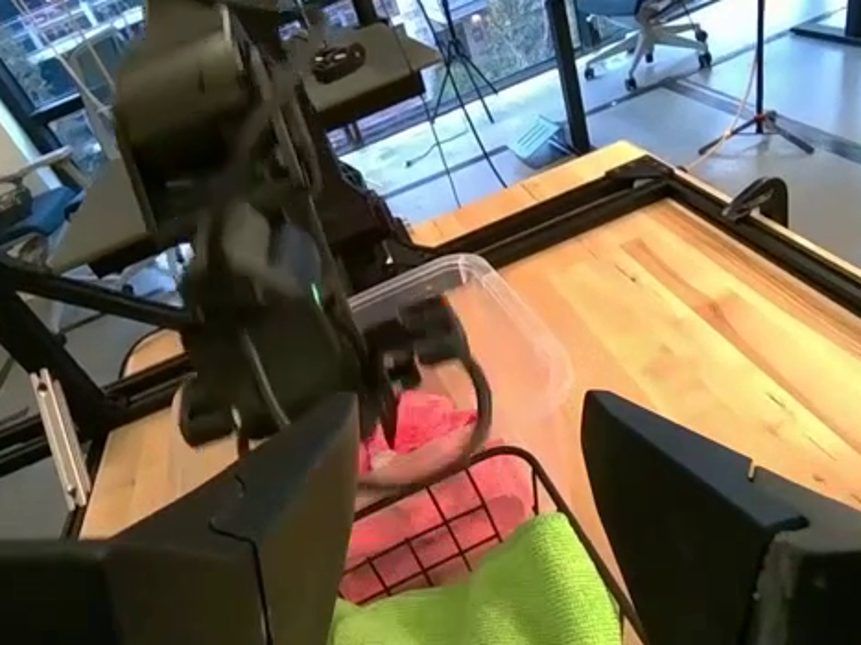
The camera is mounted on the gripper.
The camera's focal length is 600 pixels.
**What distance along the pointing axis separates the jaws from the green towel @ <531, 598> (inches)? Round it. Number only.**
4

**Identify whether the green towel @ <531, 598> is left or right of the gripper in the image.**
right

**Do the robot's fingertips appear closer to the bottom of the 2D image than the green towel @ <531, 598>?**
no

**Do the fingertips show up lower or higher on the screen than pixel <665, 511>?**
higher

